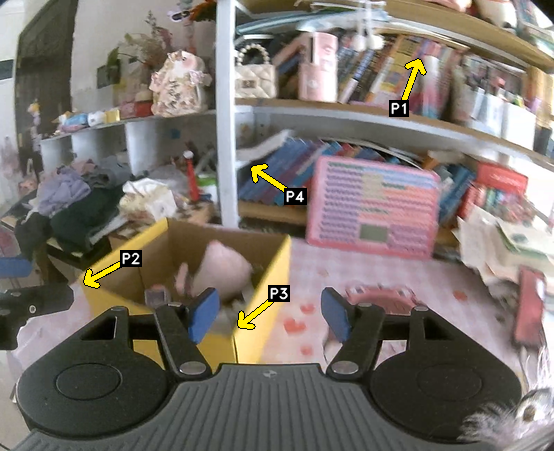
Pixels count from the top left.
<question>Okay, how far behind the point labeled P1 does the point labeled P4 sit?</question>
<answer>27.5 cm</answer>
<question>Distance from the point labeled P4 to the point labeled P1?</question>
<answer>53.9 cm</answer>
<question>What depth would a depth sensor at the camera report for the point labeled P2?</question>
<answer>27.1 cm</answer>
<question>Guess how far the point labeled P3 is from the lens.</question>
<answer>22.9 cm</answer>
